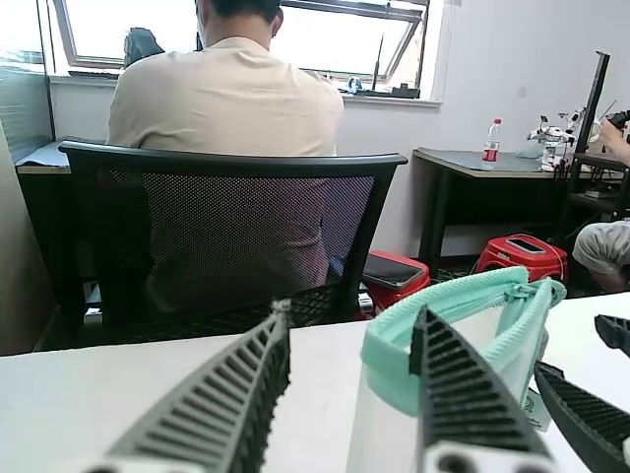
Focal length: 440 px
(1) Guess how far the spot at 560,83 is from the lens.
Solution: Measured from the camera, the spot at 560,83 is 2.24 metres away.
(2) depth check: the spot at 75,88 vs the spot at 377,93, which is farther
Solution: Comparing how far the spot at 75,88 and the spot at 377,93 are from the camera, the farther is the spot at 377,93.
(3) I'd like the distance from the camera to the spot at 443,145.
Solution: Looking through the camera, the spot at 443,145 is about 2.22 metres away.
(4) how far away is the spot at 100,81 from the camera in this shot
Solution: The depth of the spot at 100,81 is 1.62 metres.
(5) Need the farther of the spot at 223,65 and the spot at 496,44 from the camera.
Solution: In terms of distance to the camera, between the spot at 223,65 and the spot at 496,44 the larger belongs to the spot at 496,44.
